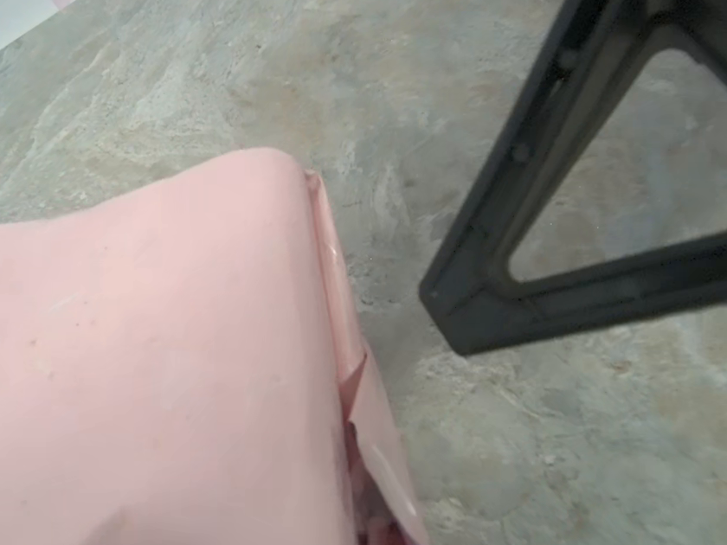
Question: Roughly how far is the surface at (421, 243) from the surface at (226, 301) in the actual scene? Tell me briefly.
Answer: They're about 0.109 metres apart.

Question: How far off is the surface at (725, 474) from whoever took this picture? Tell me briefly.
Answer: Its depth is about 0.163 metres.

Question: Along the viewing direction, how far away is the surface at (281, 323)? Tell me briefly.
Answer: Somewhere near 0.118 metres.

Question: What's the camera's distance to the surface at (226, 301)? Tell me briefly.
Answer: Roughly 0.124 metres.

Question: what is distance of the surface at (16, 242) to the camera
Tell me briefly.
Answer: The surface at (16, 242) sits about 0.150 metres away.

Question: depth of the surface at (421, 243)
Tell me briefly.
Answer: 0.220 metres.

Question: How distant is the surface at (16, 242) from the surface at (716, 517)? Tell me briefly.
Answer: Just about 0.192 metres.

